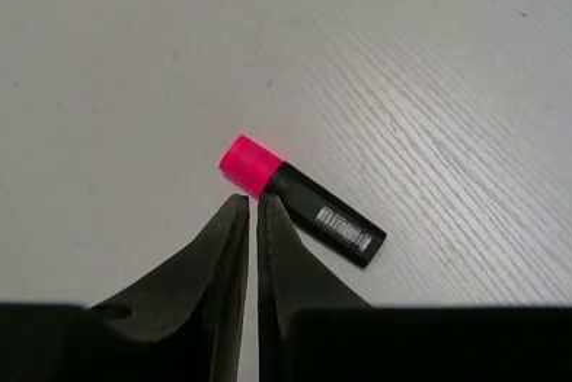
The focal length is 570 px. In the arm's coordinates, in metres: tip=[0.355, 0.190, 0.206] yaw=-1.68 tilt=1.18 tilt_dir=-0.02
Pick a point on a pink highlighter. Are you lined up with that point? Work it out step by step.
Pink highlighter: at (259, 172)
Spot straight below the gripper: (337, 267)
Offset right in the picture ≈ -0.043 m
Offset up in the picture ≈ 0.054 m
Picture right, in the arm's axes = (cos(yaw), sin(yaw)) = (cos(-1.68), sin(-1.68)) = (-0.109, -0.994)
Picture up, in the arm's axes = (-sin(yaw), cos(yaw)) = (0.994, -0.109)
Move = offset right × picture right + offset up × picture up = -0.043 × (-0.109, -0.994) + 0.054 × (0.994, -0.109) = (0.058, 0.037) m
Target = tip + move = (0.355, 0.190) + (0.058, 0.037) = (0.413, 0.227) m
Distance to move = √(0.058² + 0.037²) = 0.069 m
Lined up (within 0.02 m)? 0.069 ≥ 0.02, so no
